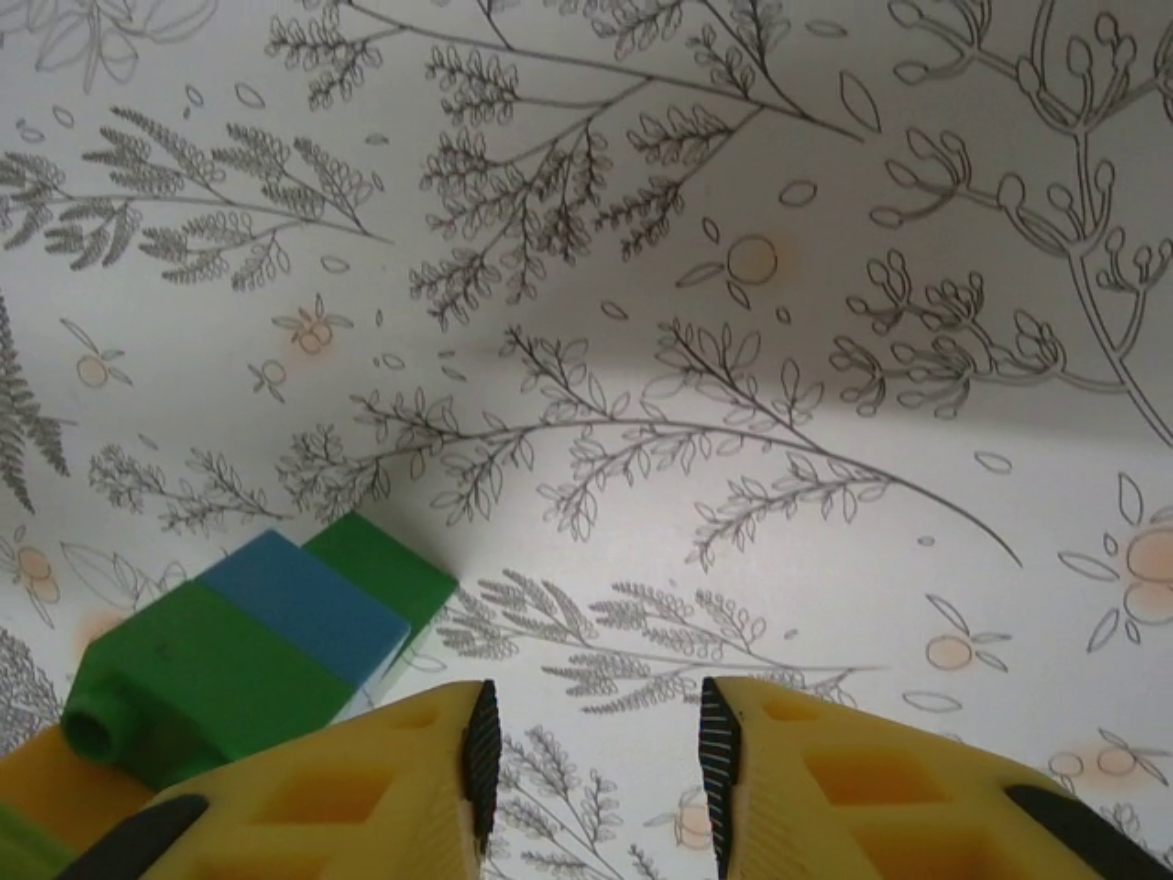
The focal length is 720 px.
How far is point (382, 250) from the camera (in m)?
0.149
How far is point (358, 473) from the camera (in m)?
0.166
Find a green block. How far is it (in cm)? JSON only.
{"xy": [189, 688], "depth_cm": 12.1}
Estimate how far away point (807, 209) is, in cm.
12.8
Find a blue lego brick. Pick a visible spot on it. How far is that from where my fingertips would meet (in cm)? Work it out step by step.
Where the fingertips would meet: pixel (600, 712), depth ≈ 9.3 cm
Blue lego brick: pixel (270, 578), depth ≈ 14.3 cm
Forward = object depth − fingertip depth = 14.3 − 9.3 = 5.0 cm
Right of the fingertips ≈ -6.6 cm
Down from the fingertips ≈ -0.8 cm
Straight-line distance = √(forward² + right² + down²) = √(5.0² + (-6.6)² + (-0.8)²) = 8.3 cm
